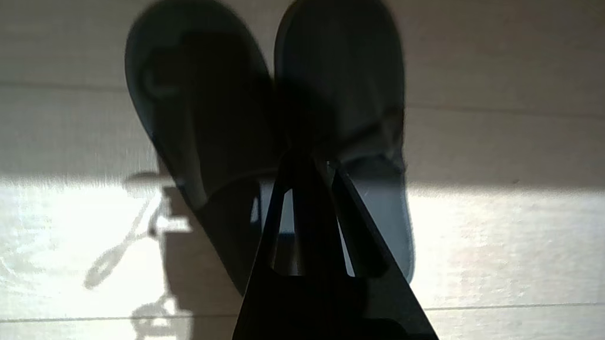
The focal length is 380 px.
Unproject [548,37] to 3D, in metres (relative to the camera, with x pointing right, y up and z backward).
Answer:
(0.231, 0.124, -0.371)

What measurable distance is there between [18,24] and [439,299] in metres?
0.438

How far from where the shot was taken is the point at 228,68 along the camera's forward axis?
0.958ft

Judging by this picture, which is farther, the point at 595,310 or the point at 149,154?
the point at 595,310

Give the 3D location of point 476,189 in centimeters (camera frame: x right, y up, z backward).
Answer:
(16.7, -1.9, -37.6)

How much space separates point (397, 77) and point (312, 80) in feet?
0.260

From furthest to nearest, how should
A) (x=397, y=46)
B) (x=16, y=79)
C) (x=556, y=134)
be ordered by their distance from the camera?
(x=556, y=134)
(x=397, y=46)
(x=16, y=79)

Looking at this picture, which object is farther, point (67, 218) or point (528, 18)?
point (528, 18)

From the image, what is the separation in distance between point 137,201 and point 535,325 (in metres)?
0.420

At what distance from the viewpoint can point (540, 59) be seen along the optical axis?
0.372 meters

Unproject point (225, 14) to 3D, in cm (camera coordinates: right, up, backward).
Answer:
(-6.2, 12.6, -30.4)

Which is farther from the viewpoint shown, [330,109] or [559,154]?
[559,154]

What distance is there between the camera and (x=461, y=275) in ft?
1.264

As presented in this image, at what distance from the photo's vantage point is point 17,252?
29.5cm

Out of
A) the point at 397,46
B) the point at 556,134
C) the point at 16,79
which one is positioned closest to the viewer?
the point at 16,79

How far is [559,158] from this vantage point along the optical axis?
0.391m

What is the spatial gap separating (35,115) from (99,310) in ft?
0.558

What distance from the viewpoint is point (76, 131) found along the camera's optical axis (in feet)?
0.962

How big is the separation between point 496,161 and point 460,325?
168 millimetres

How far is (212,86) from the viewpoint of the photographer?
289 mm

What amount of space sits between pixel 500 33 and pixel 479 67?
0.118 feet

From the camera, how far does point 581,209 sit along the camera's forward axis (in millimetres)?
405

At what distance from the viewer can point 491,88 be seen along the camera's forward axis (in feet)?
1.200
